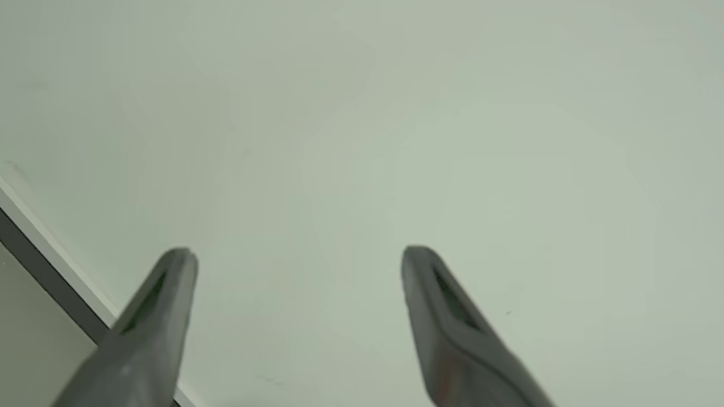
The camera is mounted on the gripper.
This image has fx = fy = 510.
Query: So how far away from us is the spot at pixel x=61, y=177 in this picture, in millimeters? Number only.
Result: 623
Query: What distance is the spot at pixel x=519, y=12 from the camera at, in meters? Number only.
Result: 0.606
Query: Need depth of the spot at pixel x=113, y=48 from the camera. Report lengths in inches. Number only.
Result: 22.1
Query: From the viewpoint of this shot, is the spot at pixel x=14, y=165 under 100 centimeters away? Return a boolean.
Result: True
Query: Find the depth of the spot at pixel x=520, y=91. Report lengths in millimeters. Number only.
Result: 647
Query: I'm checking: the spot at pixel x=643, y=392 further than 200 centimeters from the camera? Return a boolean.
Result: False
